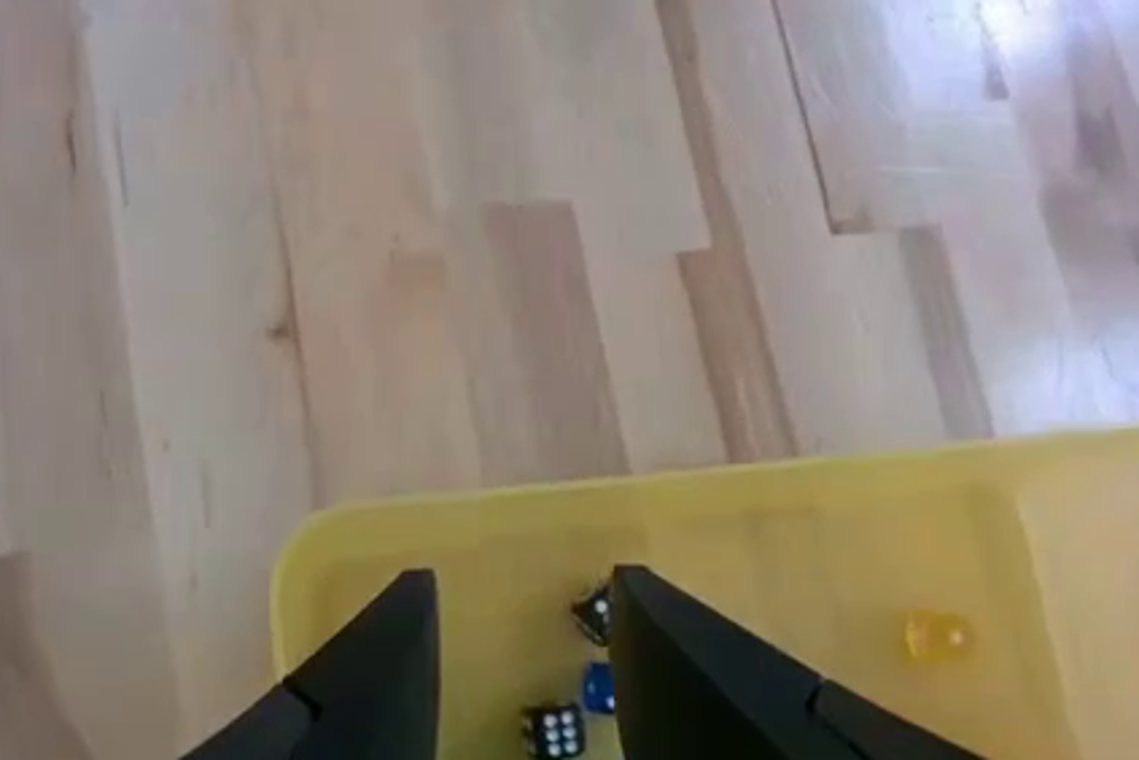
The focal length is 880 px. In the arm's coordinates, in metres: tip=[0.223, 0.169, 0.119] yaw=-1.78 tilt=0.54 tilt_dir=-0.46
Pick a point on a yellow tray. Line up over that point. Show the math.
Yellow tray: at (1094, 540)
Going straight down, the gripper lands at: (426, 617)
Gap right in the image ≈ 0.227 m
Gap up in the image ≈ 0.026 m
Image right, in the arm's axes = (cos(yaw), sin(yaw)) = (cos(-1.78), sin(-1.78)) = (-0.208, -0.978)
Image up, in the arm's axes = (-sin(yaw), cos(yaw)) = (0.978, -0.208)
Move = gap right × image right + gap up × image up = 0.227 × (-0.208, -0.978) + 0.026 × (0.978, -0.208) = (-0.022, -0.227) m
Goal = tip + move = (0.223, 0.169) + (-0.022, -0.227) = (0.201, -0.058) m
Distance to move = √((-0.022)² + (-0.227)²) = 0.228 m
Already lined up (within 0.02 m)? 0.228 ≥ 0.02, so no
